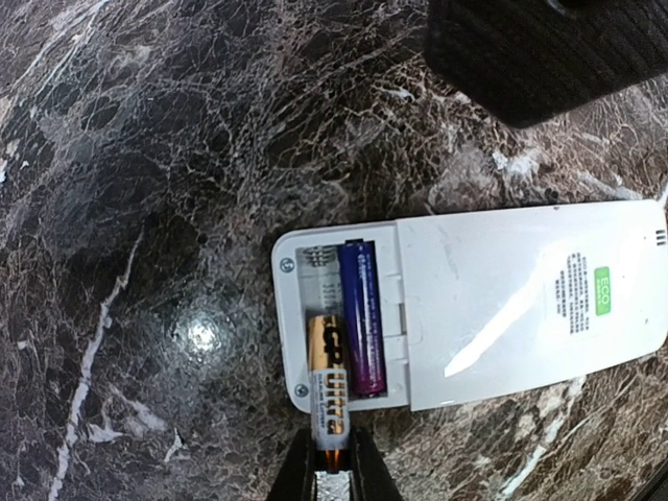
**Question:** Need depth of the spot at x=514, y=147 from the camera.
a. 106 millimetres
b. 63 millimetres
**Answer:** a.

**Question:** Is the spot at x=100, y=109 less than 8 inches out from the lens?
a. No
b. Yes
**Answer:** b.

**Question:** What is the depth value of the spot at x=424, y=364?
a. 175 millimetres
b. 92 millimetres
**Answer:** b.

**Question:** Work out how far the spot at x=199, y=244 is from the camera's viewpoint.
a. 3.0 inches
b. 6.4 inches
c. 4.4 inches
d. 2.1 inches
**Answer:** c.

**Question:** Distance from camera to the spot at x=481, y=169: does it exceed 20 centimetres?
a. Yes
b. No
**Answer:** b.

